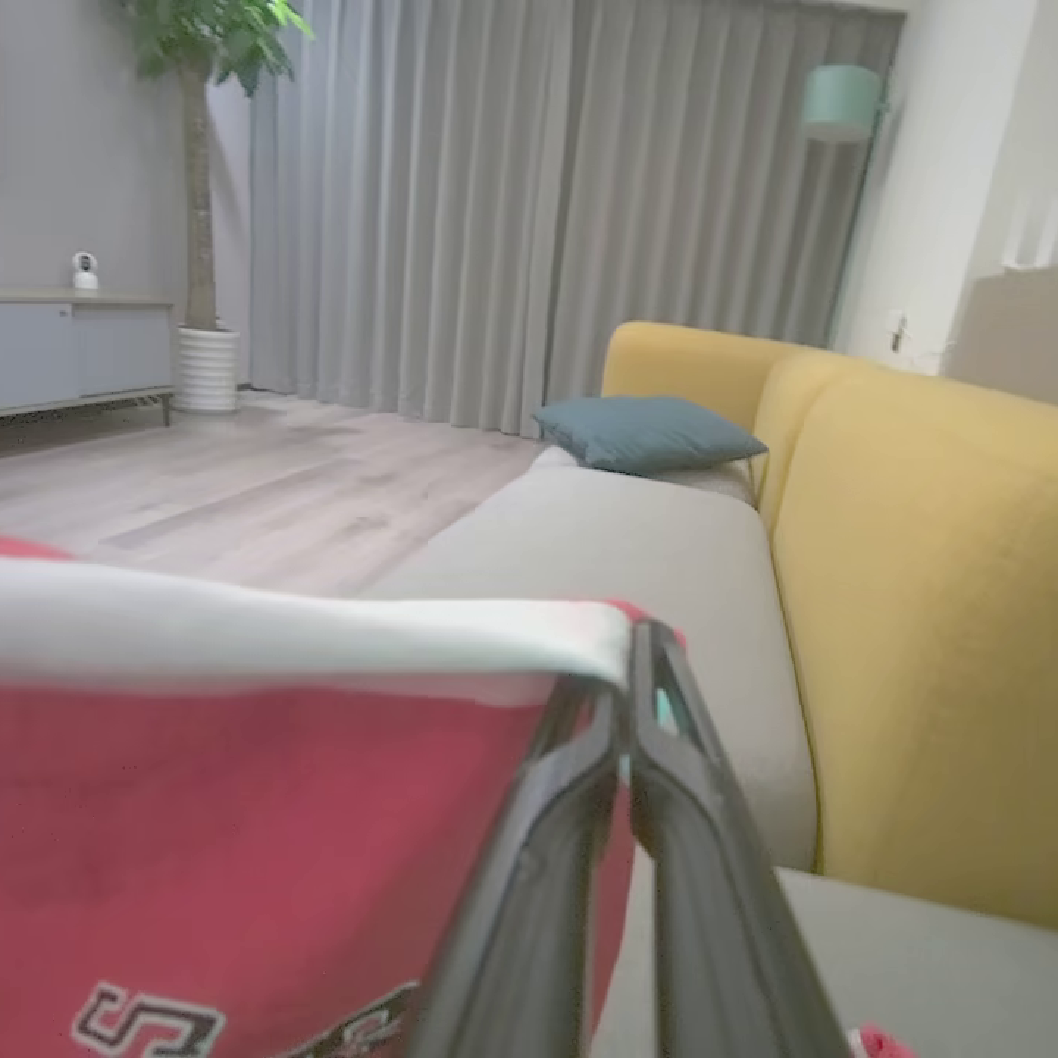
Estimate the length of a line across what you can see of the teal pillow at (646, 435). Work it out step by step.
True size ≈ 53.0 cm
Endpoints: (545, 435), (751, 435)
Size in the image = 751 - 545 = 206 px
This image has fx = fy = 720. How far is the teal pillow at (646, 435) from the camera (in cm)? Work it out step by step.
Distance = focal length * true size / size in the image = 720 * 53.0 / 206 = 185.2 cm
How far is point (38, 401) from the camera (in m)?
2.335
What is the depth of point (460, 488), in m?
2.748
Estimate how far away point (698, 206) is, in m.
3.451
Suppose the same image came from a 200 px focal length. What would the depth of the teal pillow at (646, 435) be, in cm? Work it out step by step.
Distance = focal length * true size / size in the image = 200 * 53.0 / 206 = 51.5 cm
